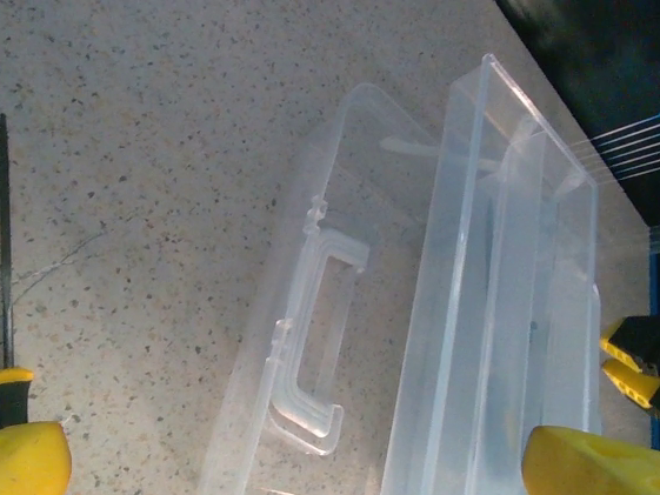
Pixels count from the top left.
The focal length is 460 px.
With x counting up from the image's left edge, would assigning the moulded carrying handle at x=318, y=416's x to the dark metal shaft at x=4, y=199 by mistake give an x that is too small or too large?
Answer: too large
From which side should air be blown at the dark metal shaft at x=4, y=199 to move it away from the photo's middle, right or left?
Answer: right
If we keep only the pixel columns to the left of the screwdriver at x=7, y=382's center, is the moulded carrying handle at x=318, y=416's center kept?
Answer: no
To crop the moulded carrying handle at x=318, y=416 out of the photo while keeping the dark metal shaft at x=4, y=199, which edge should you trim from: bottom or top?
Answer: bottom
